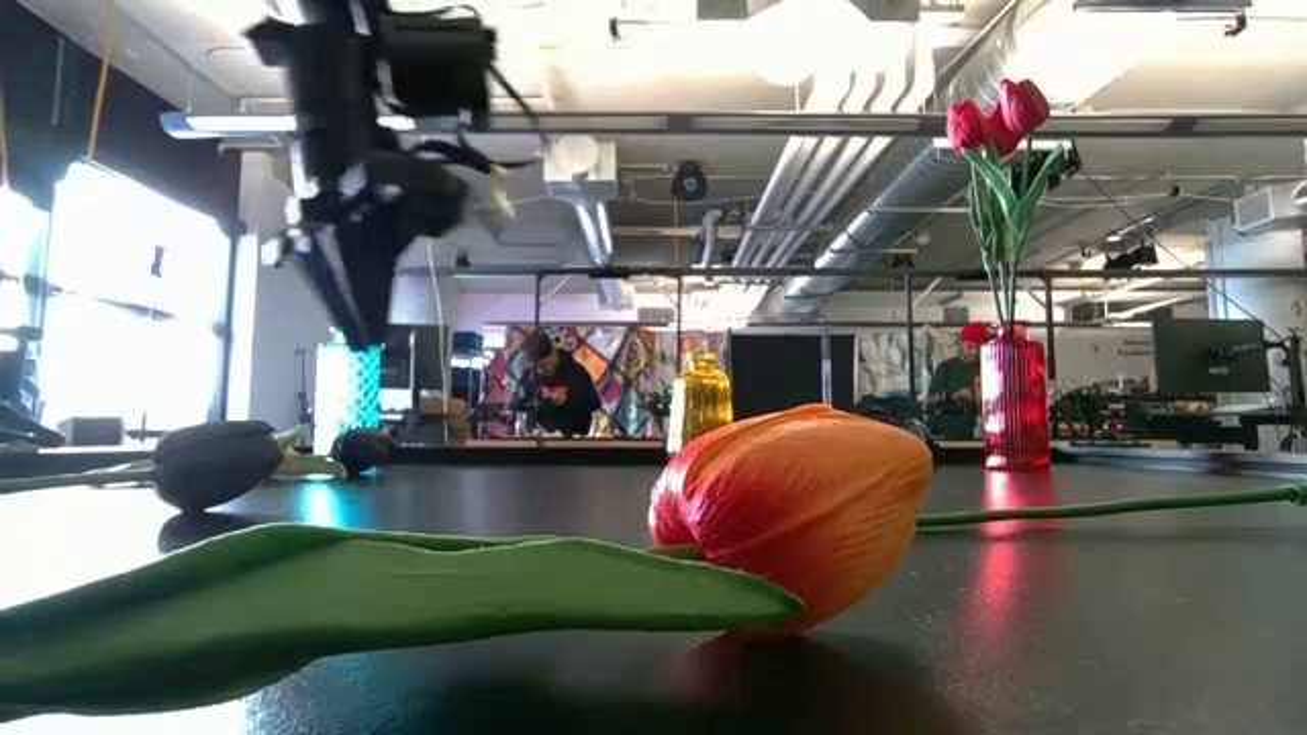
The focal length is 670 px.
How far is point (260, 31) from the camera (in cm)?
42.7
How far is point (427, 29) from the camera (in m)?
0.462
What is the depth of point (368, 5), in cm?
43.1
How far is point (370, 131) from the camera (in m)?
0.436
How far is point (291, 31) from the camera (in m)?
0.428
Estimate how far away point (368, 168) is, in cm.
36.3
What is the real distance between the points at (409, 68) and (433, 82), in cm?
1.7
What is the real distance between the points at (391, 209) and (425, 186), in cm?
4.5
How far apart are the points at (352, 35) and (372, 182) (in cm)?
14.4
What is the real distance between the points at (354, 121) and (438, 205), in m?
0.084
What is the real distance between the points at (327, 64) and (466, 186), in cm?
11.2
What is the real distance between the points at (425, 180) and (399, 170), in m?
0.016
